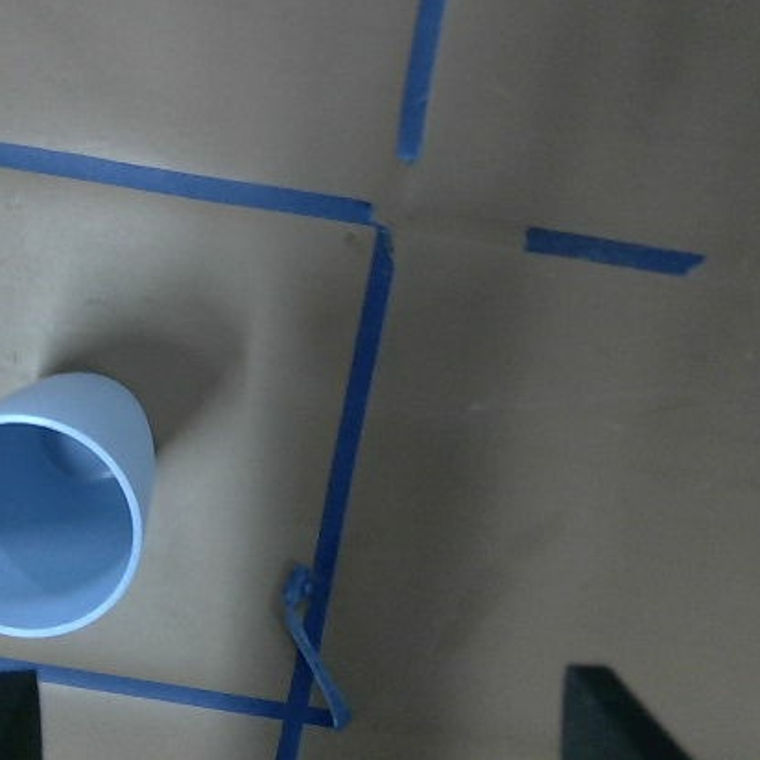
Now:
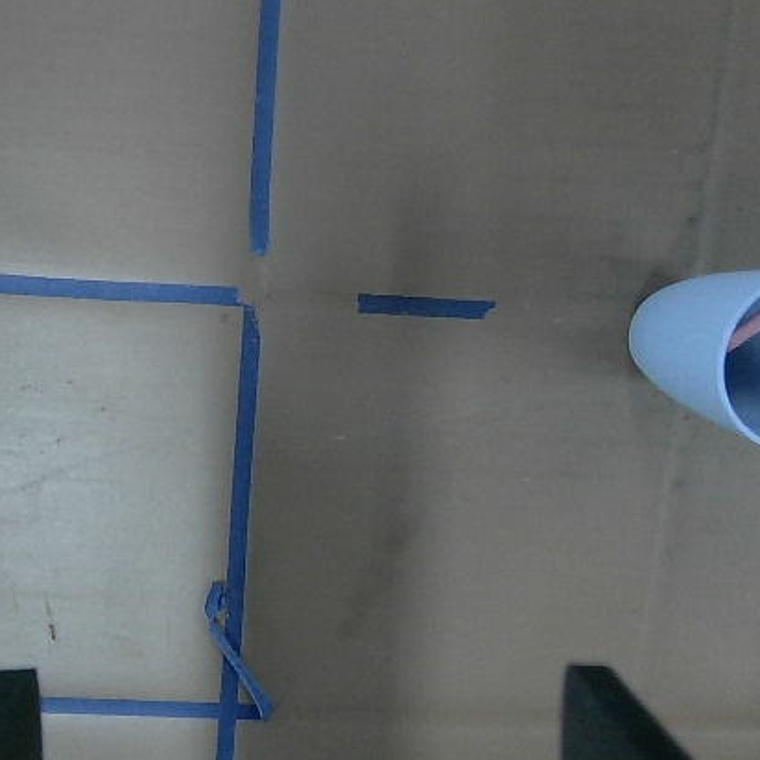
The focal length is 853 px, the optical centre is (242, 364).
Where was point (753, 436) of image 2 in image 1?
out of view
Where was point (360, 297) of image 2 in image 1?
[530, 232]
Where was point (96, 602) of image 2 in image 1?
[152, 569]
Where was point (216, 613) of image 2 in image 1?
[296, 600]
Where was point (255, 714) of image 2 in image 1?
[327, 721]
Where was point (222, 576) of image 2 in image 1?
[308, 557]
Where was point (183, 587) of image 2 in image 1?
[258, 564]
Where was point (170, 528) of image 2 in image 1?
[251, 492]
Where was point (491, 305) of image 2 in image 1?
[698, 260]
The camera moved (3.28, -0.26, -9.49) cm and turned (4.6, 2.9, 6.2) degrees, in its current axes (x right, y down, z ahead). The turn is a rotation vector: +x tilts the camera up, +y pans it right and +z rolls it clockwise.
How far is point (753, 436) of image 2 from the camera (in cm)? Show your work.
Match in image 1: out of view, so can't triangulate
Estimated depth ≈ 36.3 cm
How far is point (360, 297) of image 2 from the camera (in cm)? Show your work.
Match in image 1: (530, 232)
Lens distortion: small
Without the rotation = (530, 232) rotated by (-4.6, -2.9, -6.2) degrees = (468, 276)
Disparity in x = 468 - 360 = 108 px
Pixels from centre = 468 - 242 = 226 px
Depth = (focal length × move right - pixels from centre × move ahead) / disparity = (853 × 3.28 - 226 × (-9.49)) / 108 = (2797.84 - (-2144.74)) / 108 = 4942.58 / 108 = 45.8 cm
